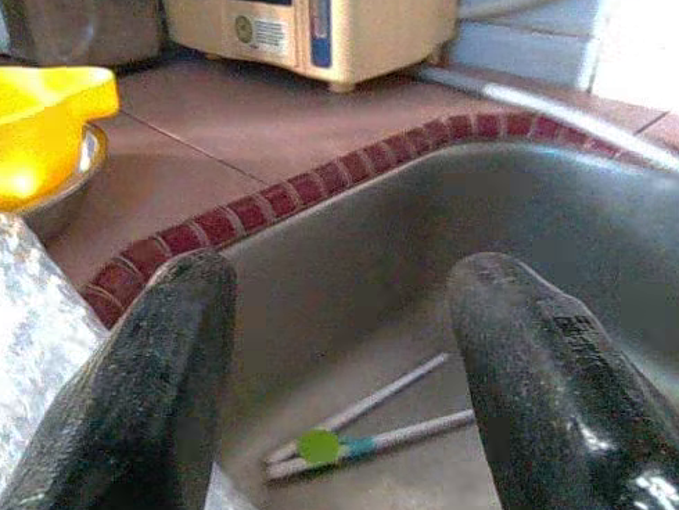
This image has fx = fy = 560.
Input: Quick one: depth of the point at column 524, row 319 in mm?
Output: Somewhere near 77 mm.
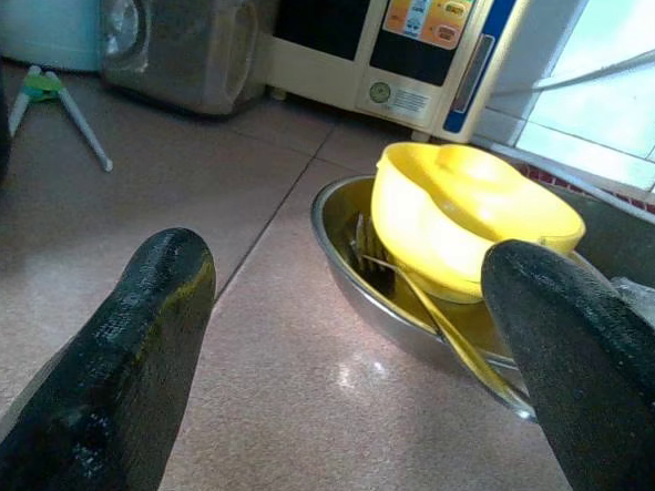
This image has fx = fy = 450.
Input: Quick one: depth of the point at column 429, row 339 in mm?
Output: Somewhere near 162 mm.
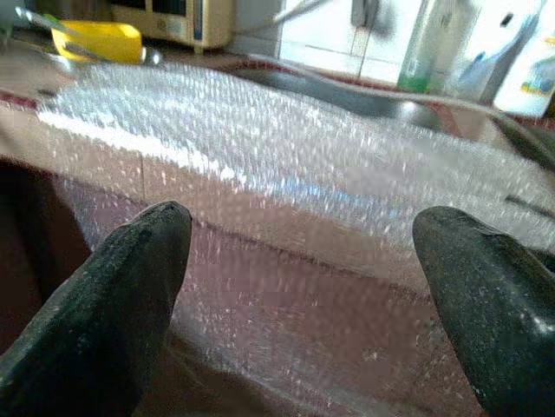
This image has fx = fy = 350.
Input: Quick one: depth of the point at column 460, row 56 in mm?
Output: Somewhere near 681 mm.
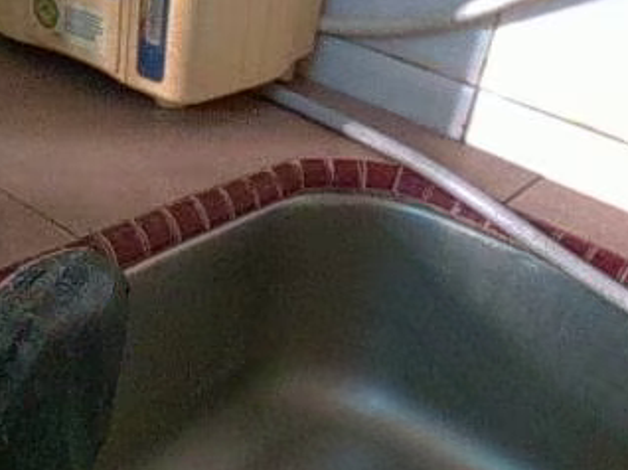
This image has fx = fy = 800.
Input: Quick one: depth of the point at column 12, row 216 in mm?
Output: Somewhere near 331 mm.
